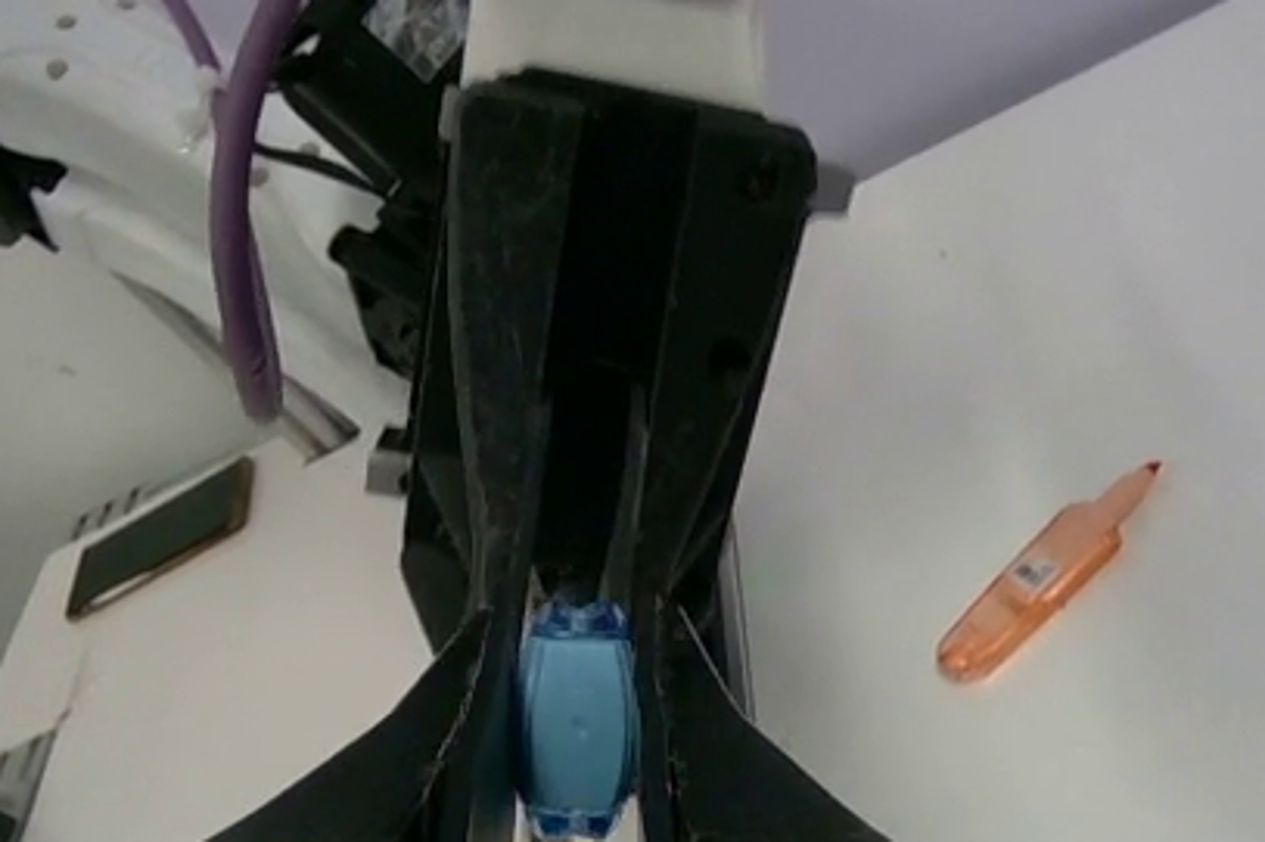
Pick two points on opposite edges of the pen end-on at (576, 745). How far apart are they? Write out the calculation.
True size ≈ 2.5 cm
Opposite edges: (576, 601), (576, 834)
Size in the image = 834 - 601 = 233 px
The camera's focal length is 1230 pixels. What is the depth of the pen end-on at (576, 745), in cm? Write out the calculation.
Distance = focal length × true size / size in the image = 1230 × 2.5 / 233 = 13.2 cm
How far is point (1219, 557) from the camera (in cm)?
44.0
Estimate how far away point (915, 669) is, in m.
0.479
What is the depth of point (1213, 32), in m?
0.628
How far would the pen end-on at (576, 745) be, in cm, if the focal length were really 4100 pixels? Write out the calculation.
Distance = focal length × true size / size in the image = 4100 × 2.5 / 233 = 44.0 cm
